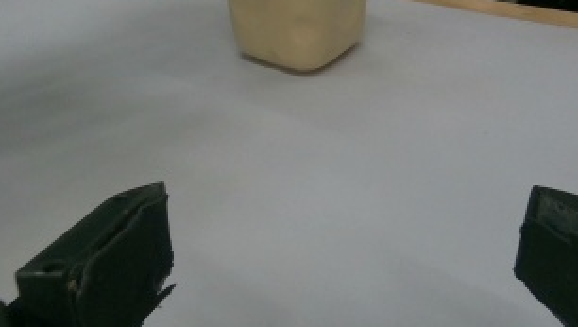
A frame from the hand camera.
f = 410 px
I want to know how far point [325, 4] is from the camera. Reply in plain English.

I'd say 26.7 centimeters.

I'm wondering how far point [135, 316] is from point [208, 197]. Reply in plain English.

13.4 centimeters or so.

Is the distance from the camera to point [19, 121] smaller than the distance from the camera to point [425, 4]? Return a boolean.

true

distance camera point [303, 269]
Reply in plain English.

Close to 17.1 centimeters.

Which sits further from the lens, point [133, 44] or point [208, 197]? Reply in plain English.

Point [133, 44] is farther.

Could you estimate how far point [135, 316] is from the camera? Reply in plain English.

Point [135, 316] sits about 7.6 centimeters away.

